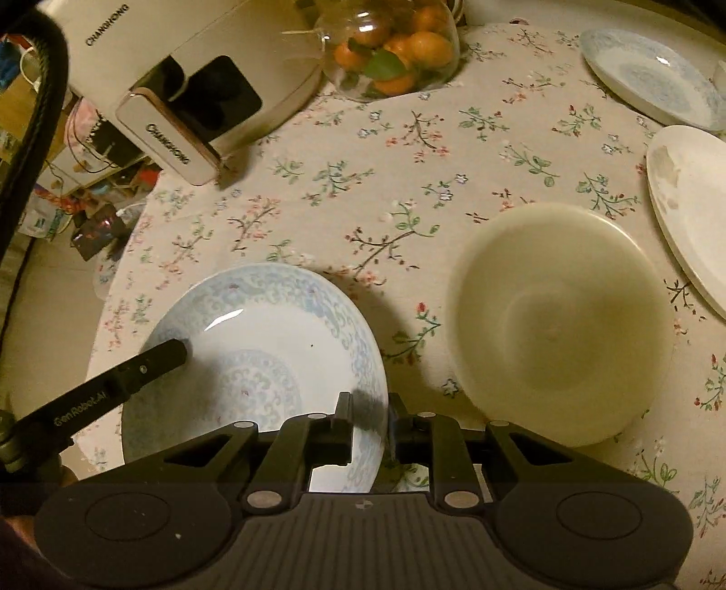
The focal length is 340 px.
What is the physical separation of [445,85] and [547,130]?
10.7 centimetres

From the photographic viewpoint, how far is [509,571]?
1.42 inches

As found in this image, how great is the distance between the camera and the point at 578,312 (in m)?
0.170

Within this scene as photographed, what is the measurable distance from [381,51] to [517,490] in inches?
12.76

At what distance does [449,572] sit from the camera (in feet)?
0.124

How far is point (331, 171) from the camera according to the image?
0.832ft

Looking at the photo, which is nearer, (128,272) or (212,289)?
(212,289)

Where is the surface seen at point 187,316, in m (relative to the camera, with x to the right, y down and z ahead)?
(-0.111, -0.002, 0.189)

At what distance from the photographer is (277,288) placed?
17.8 cm

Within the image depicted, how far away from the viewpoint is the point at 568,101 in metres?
0.224

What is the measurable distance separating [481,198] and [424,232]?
49 millimetres

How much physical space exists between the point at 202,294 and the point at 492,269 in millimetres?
166

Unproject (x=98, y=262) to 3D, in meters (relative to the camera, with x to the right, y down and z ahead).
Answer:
(-0.612, -0.132, 0.579)

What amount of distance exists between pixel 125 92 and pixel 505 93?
0.356m

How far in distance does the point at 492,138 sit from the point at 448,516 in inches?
10.48

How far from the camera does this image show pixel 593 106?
0.711 feet

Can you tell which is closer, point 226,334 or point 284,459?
point 284,459

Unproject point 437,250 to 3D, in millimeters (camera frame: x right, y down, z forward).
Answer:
(45, -44, 208)

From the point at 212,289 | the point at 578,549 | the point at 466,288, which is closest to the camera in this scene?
the point at 578,549

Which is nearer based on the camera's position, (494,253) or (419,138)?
(494,253)

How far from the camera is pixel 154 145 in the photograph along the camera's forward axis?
0.695 feet

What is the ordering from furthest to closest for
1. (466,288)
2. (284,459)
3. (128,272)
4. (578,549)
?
(128,272), (466,288), (284,459), (578,549)

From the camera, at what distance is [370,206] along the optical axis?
0.760 ft
